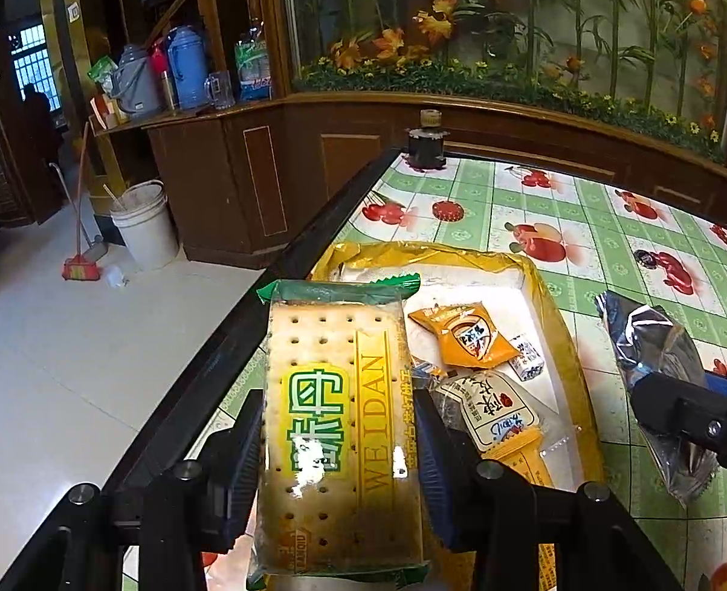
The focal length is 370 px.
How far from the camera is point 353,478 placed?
9.3cm

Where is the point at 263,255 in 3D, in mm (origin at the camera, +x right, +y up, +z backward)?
(-438, 178, -1590)

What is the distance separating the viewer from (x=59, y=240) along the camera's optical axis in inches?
80.89

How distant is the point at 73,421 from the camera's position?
996 millimetres

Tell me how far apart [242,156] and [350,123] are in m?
0.43

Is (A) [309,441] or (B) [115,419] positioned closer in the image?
(A) [309,441]

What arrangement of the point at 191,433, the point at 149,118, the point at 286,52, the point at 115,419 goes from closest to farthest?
the point at 191,433 < the point at 115,419 < the point at 286,52 < the point at 149,118

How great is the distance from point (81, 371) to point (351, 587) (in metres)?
1.53

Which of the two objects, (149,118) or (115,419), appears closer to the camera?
(115,419)

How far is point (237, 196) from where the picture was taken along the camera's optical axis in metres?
1.38

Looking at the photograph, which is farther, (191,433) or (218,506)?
(191,433)

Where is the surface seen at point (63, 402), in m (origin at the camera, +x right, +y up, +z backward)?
(-1.159, -0.414, -1.057)

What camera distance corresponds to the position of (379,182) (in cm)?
49.8

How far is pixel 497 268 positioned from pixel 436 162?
0.973 feet

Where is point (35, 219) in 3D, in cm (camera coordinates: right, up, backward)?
(-293.2, 71.9, -234.3)

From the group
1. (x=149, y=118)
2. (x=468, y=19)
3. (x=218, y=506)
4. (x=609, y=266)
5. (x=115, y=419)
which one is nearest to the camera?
(x=218, y=506)

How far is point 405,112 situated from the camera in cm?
114.7

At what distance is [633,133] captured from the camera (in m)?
0.93

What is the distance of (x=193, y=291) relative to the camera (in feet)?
5.02

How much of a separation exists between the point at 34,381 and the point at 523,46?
2.31m

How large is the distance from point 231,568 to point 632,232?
581mm

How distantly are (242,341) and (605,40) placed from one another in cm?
139.3

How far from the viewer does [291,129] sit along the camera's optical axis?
129.8 cm
